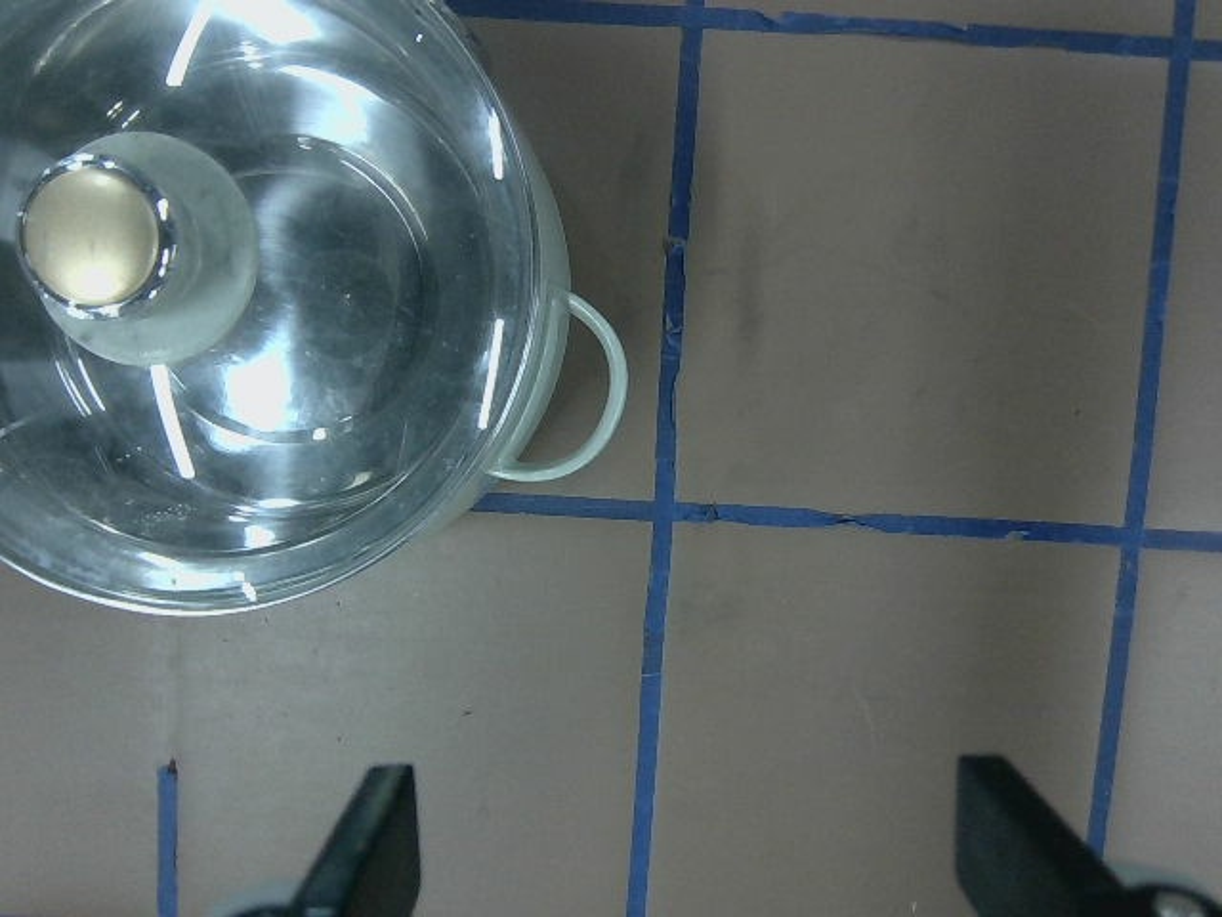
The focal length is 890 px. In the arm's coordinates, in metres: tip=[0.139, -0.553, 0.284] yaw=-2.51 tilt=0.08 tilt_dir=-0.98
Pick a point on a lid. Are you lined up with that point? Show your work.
Lid: pixel (327, 363)
Spot straight below the gripper: (639, 559)
Offset right in the image ≈ -0.134 m
Offset up in the image ≈ 0.096 m
Image right, in the arm's axes = (cos(yaw), sin(yaw)) = (cos(-2.51), sin(-2.51)) = (-0.807, -0.590)
Image up, in the arm's axes = (-sin(yaw), cos(yaw)) = (0.590, -0.807)
Move = offset right · image right + offset up · image up = -0.134 · (-0.807, -0.590) + 0.096 · (0.590, -0.807) = (0.165, 0.002) m
New position = tip + move = (0.139, -0.553) + (0.165, 0.002) = (0.304, -0.551) m
Distance to move = √(0.165² + 0.002²) = 0.165 m
Lined up (within 0.02 m)? 0.165 ≥ 0.02, so no
